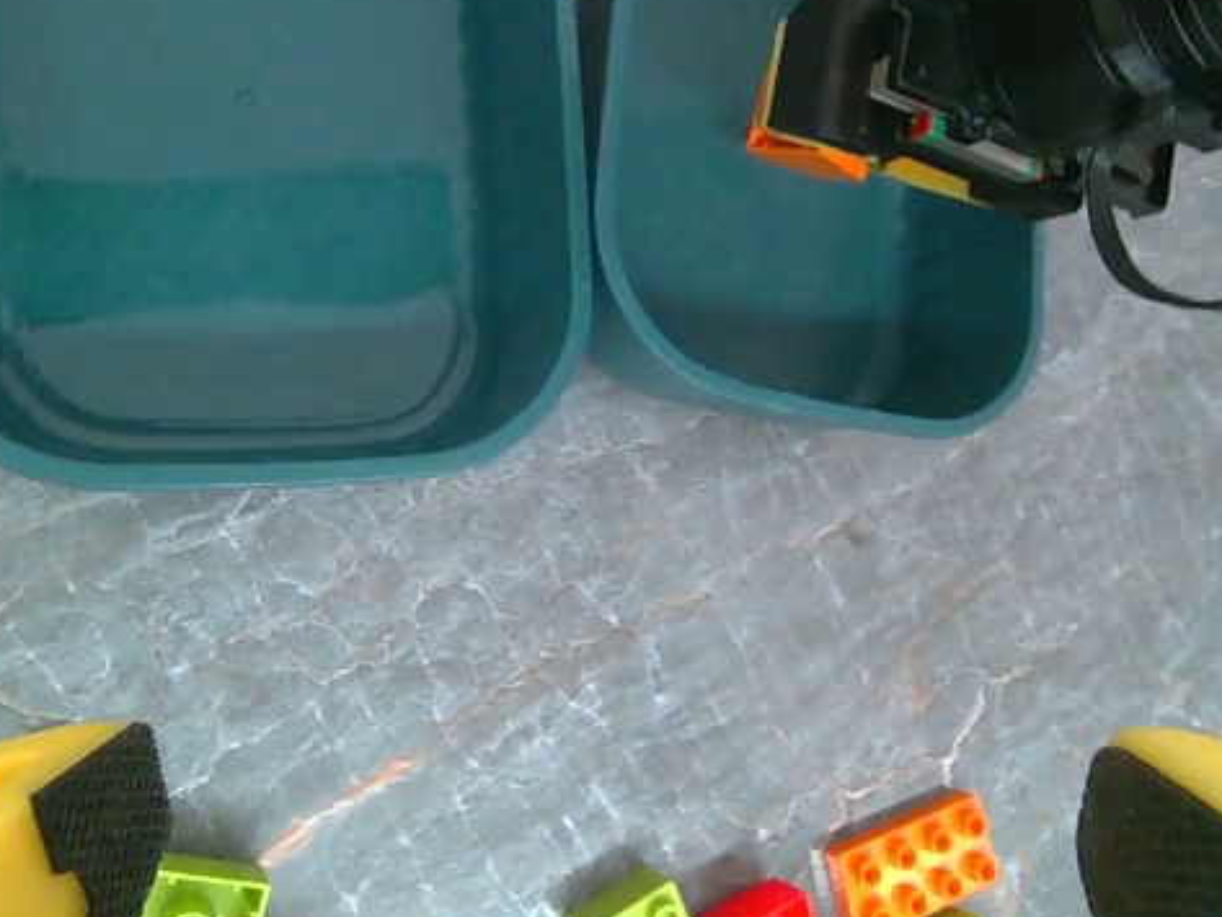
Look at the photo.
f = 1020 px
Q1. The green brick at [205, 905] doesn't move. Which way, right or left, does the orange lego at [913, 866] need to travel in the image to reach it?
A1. Left.

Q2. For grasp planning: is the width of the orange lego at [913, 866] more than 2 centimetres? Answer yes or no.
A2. Yes.

